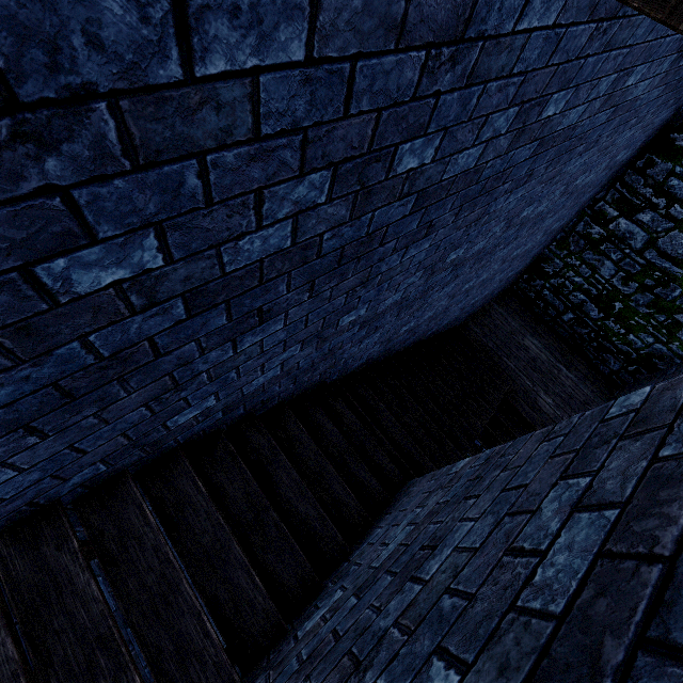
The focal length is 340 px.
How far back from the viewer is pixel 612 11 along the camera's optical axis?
1.95 m

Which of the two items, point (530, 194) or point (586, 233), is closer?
point (530, 194)

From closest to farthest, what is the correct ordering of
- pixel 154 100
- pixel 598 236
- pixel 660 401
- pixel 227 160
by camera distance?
pixel 154 100 < pixel 227 160 < pixel 660 401 < pixel 598 236

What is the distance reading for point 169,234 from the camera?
116 centimetres

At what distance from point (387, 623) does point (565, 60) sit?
3.08 metres

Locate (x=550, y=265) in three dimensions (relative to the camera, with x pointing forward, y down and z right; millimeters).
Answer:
(9164, -2048, 5599)

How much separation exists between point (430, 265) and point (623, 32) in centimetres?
198

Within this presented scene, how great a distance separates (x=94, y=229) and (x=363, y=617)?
1.88 meters

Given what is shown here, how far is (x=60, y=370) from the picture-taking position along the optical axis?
131cm

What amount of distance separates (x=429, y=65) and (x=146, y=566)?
303 cm

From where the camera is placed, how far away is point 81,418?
1.62 meters

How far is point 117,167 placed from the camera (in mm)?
900

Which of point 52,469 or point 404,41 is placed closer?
point 404,41

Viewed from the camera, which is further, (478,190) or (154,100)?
(478,190)

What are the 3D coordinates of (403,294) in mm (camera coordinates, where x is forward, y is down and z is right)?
(3568, -496, 652)

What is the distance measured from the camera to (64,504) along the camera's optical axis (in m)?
2.17

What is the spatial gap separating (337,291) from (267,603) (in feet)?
7.14

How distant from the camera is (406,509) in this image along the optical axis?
2783 millimetres

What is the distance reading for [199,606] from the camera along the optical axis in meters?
2.07

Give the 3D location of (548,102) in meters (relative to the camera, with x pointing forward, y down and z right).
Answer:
(2.32, -1.62, 1.40)

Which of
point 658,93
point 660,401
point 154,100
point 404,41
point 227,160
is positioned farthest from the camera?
point 658,93

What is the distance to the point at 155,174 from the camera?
98cm

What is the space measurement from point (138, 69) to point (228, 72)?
227 millimetres
